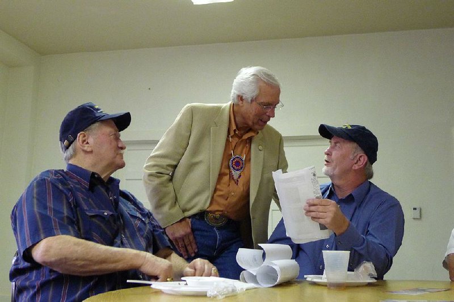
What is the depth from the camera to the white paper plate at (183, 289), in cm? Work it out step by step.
Edge pixels: (151, 287), (207, 290)
Actual size across the line of sight ≈ 14.5 cm
Apparent size = √((207 - 151)² + (290 - 287)²) = 56 px
Focal length ≈ 500 px
Depth = focal length × actual size / apparent size = 500 × 14.5 / 56 = 129.5 cm
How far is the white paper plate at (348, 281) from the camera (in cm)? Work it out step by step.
Edge pixels: (305, 279), (376, 280)
Actual size across the line of sight ≈ 22.9 cm
Apparent size = √((376 - 305)² + (280 - 279)²) = 71 px
Depth = focal length × actual size / apparent size = 500 × 22.9 / 71 = 161.3 cm
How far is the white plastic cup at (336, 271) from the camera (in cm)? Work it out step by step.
Edge pixels: (336, 250), (336, 287)
Actual size across the line of sight ≈ 11.5 cm
Apparent size = 287 - 250 = 37 px
Depth = focal length × actual size / apparent size = 500 × 11.5 / 37 = 155.4 cm
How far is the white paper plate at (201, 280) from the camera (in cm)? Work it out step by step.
Edge pixels: (181, 279), (227, 279)
Actual size across the line of sight ≈ 13.2 cm
Apparent size = 227 - 181 = 46 px
Depth = focal length × actual size / apparent size = 500 × 13.2 / 46 = 143.5 cm
